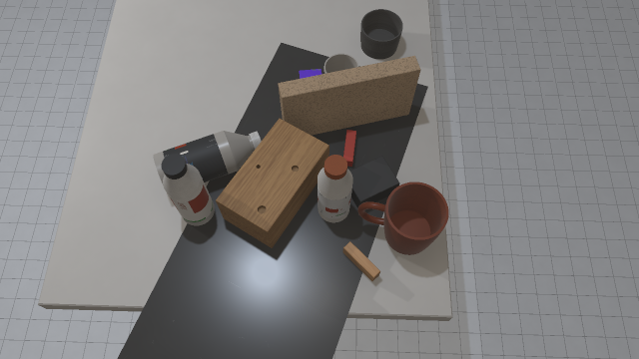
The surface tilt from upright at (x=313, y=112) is 0°.
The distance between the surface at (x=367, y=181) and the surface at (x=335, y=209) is 2.9 inches.
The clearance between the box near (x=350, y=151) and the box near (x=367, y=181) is 0.7 inches.
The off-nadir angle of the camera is 26°.
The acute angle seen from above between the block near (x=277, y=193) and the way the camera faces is 33°.
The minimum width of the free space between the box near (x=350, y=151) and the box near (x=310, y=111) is 0.5 inches.
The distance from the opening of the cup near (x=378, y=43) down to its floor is 1.8 inches.
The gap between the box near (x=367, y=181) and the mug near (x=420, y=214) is 0.6 inches.
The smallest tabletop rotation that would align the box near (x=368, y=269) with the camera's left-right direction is 47°.
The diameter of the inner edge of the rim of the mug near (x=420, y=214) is 3.1 inches.
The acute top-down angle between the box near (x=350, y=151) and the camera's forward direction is 8°.
